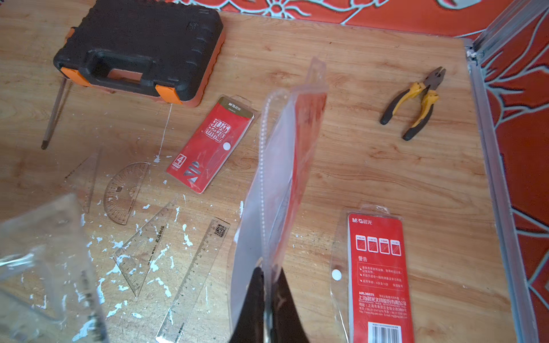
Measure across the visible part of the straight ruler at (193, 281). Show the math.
Real size ≈ 3.0 cm
Endpoints: (183, 277), (202, 286)
Apparent size = √((202 - 183)² + (286 - 277)²) = 21 px
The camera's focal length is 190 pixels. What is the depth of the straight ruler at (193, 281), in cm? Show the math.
Distance = focal length × real size / apparent size = 190 × 3.0 / 21 = 27.1 cm
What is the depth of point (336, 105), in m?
0.36
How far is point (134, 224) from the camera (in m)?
0.30
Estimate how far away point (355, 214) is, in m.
0.29
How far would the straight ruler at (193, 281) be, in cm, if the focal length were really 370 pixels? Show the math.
Distance = focal length × real size / apparent size = 370 × 3.0 / 21 = 52.9 cm
